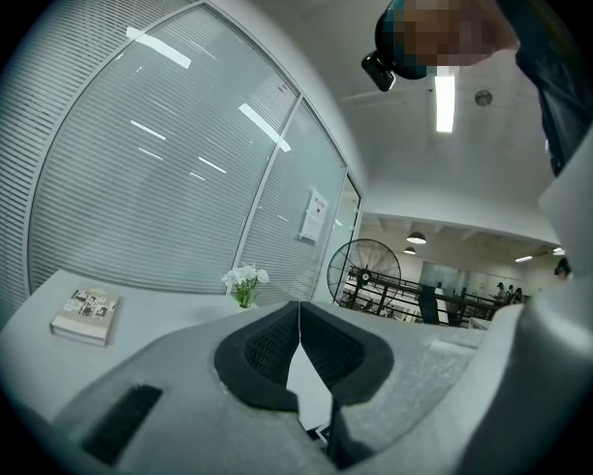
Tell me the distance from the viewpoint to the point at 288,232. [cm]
119 centimetres
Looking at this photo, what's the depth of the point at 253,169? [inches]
33 inches
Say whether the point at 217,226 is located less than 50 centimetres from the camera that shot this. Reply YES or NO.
NO
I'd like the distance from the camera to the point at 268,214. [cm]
100 centimetres
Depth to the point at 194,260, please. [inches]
26 inches
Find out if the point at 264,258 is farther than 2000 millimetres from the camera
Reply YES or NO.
NO
